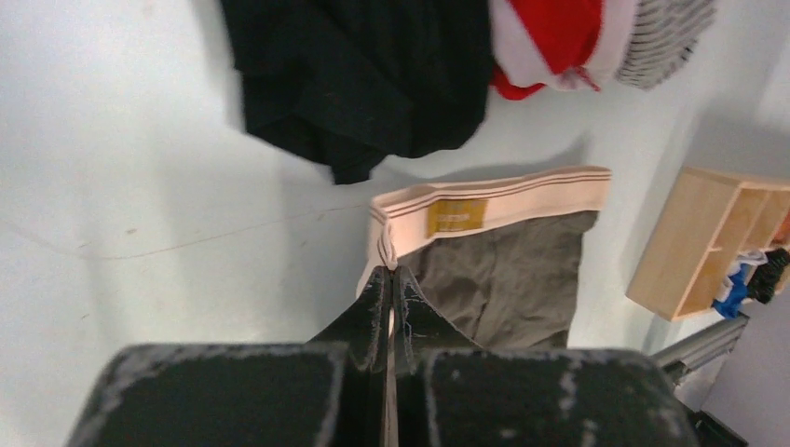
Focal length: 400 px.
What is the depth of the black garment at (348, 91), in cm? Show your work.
Actual size ≈ 12.0 cm
Endpoints: (243, 91), (486, 91)
Size in pixels = 486 − 243 = 243 px
Depth = focal length × actual size / size in pixels = 400 × 12.0 / 243 = 19.8 cm
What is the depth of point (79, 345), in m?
0.202
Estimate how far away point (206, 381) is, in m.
0.033
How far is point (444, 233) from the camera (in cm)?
26.8
